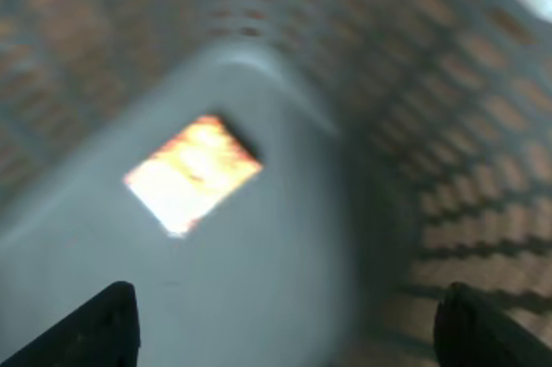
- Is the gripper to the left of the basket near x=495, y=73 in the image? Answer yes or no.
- yes
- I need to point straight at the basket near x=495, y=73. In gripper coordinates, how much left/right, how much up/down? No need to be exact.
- right 111 mm / down 22 mm
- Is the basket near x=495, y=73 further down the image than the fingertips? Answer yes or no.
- no
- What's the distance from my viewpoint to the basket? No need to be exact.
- approx. 271 mm
